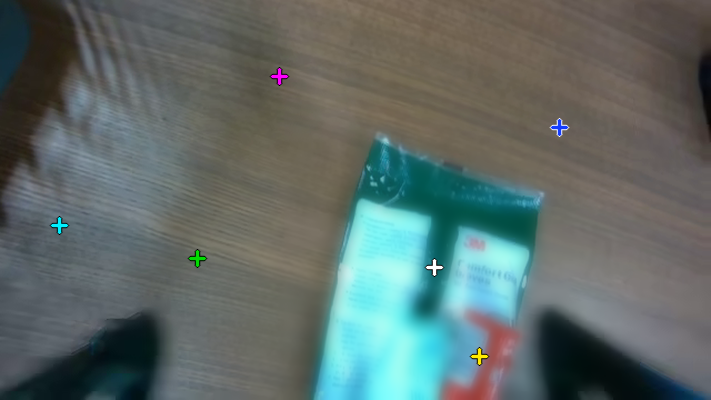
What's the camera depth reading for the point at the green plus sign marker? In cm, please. 22.3
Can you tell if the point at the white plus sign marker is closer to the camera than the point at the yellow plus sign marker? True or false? False.
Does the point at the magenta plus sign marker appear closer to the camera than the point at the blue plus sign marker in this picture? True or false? True.
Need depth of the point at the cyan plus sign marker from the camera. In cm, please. 21.0
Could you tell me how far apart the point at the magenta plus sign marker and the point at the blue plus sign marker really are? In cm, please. 22.4
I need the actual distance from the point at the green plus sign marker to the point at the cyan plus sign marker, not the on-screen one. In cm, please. 8.0
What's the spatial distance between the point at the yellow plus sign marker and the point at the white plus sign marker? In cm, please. 6.0
